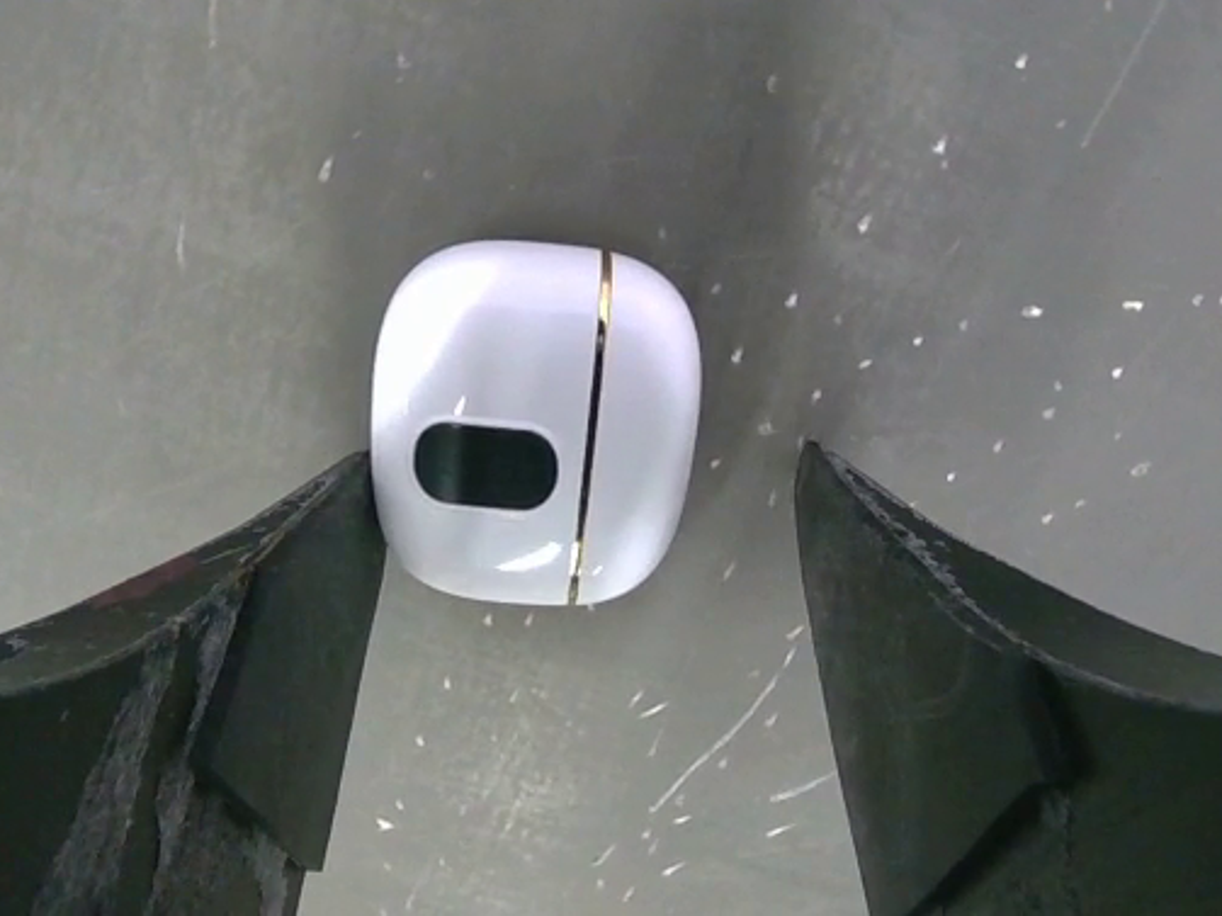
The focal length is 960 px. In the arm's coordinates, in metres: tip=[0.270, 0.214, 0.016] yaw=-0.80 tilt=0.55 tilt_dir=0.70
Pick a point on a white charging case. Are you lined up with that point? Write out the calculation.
White charging case: pixel (538, 375)
Going straight down, the gripper lands at: (593, 469)
Error right in the picture ≈ -0.007 m
Error up in the picture ≈ 0.024 m
Picture right, in the arm's axes = (cos(yaw), sin(yaw)) = (cos(-0.80), sin(-0.80)) = (0.697, -0.717)
Picture up, in the arm's axes = (-sin(yaw), cos(yaw)) = (0.717, 0.697)
Move = error right × picture right + error up × picture up = -0.007 × (0.697, -0.717) + 0.024 × (0.717, 0.697) = (0.012, 0.022) m
Target = tip + move = (0.270, 0.214) + (0.012, 0.022) = (0.282, 0.236) m
Distance to move = √(0.012² + 0.022²) = 0.025 m
Lined up (within 0.02 m)? 0.025 ≥ 0.02, so no
